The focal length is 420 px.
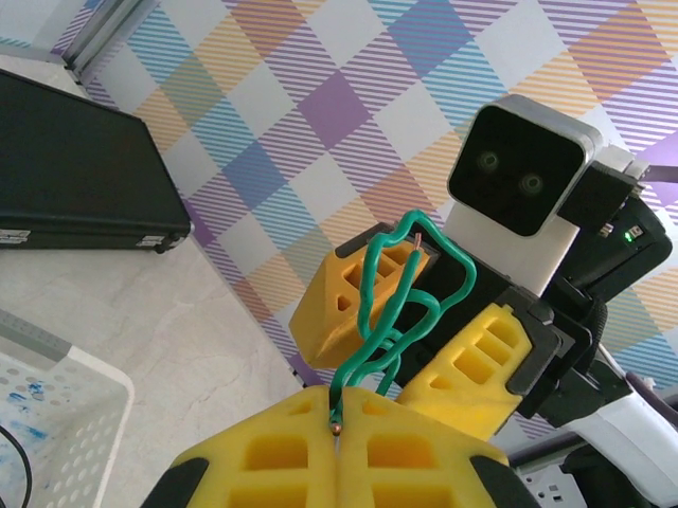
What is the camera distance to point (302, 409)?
8.1 centimetres

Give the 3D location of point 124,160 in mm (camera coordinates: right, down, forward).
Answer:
(-273, -125, 541)

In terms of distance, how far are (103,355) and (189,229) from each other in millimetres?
203

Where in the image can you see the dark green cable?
(394, 311)

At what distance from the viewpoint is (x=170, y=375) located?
50.1cm

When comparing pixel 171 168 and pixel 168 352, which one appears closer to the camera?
pixel 168 352

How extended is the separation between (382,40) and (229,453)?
0.652 m

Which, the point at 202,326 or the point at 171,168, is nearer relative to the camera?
the point at 202,326

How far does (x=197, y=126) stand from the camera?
0.711 metres

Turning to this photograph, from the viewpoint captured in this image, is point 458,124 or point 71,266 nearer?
point 71,266

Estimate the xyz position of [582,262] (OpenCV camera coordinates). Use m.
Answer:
(0.133, 0.004, 0.220)

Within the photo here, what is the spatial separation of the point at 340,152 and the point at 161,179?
0.274 meters

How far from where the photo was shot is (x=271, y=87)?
665mm

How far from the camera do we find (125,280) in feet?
1.712

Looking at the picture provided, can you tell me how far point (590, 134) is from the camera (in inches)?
5.72

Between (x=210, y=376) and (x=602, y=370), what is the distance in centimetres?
44.9

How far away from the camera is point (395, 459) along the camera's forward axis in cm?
7.2

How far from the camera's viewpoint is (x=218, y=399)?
54.1 centimetres
